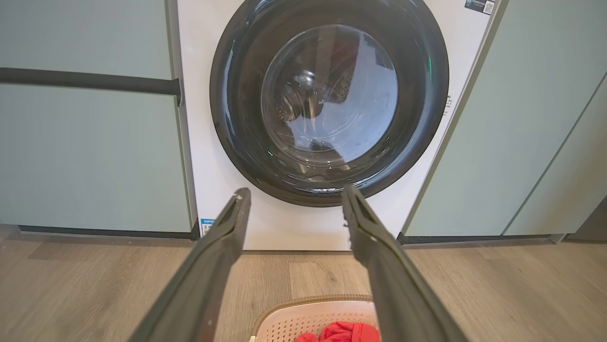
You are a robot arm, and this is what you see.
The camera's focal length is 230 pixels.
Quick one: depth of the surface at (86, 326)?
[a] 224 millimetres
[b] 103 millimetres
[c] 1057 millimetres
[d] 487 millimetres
[d] 487 millimetres
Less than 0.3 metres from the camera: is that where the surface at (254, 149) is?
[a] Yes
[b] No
[b] No
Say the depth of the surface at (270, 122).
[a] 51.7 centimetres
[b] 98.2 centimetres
[a] 51.7 centimetres
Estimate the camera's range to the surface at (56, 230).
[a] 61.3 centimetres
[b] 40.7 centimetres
[a] 61.3 centimetres
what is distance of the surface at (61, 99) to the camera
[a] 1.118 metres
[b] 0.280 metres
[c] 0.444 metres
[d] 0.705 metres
[c] 0.444 metres
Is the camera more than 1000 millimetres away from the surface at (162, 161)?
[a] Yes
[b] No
[b] No
